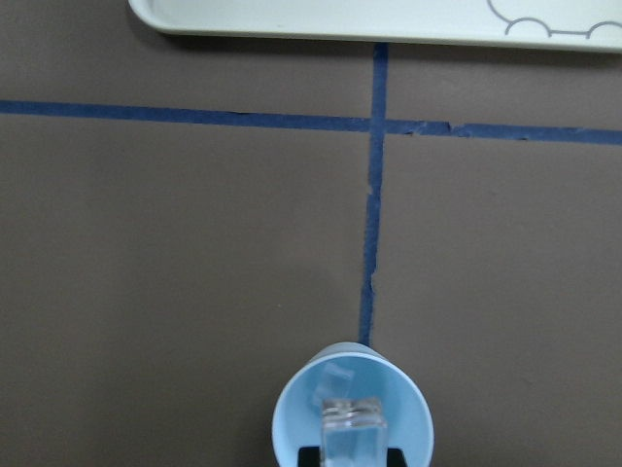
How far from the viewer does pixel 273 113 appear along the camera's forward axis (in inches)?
12.27

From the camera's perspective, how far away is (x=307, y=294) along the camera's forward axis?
30.3cm

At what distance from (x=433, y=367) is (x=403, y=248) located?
8.1cm

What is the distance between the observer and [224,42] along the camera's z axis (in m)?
0.316

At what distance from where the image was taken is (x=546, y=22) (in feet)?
0.999

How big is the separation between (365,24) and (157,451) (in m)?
0.324

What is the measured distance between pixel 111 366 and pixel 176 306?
2.38 inches

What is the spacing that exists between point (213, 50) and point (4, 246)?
202 mm

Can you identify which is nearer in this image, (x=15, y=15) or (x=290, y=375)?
(x=290, y=375)

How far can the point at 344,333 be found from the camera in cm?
30.1

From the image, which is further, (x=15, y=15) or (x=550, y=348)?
(x=15, y=15)

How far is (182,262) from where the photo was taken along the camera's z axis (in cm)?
30.9

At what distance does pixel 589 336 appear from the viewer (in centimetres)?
29.3

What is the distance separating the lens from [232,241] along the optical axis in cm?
30.8

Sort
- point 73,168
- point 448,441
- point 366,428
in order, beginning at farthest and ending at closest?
point 73,168, point 448,441, point 366,428

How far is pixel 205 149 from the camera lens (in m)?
0.313

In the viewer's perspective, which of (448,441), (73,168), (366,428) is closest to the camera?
(366,428)

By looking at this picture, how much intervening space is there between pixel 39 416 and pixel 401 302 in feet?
0.854

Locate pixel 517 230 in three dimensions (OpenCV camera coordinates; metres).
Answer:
(0.137, -0.001, 0.299)

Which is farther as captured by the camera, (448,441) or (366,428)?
(448,441)

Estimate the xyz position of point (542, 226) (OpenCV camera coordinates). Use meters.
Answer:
(0.153, -0.004, 0.298)

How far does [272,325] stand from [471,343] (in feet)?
0.435

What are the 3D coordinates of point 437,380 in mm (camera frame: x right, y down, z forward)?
(83, 98, 296)
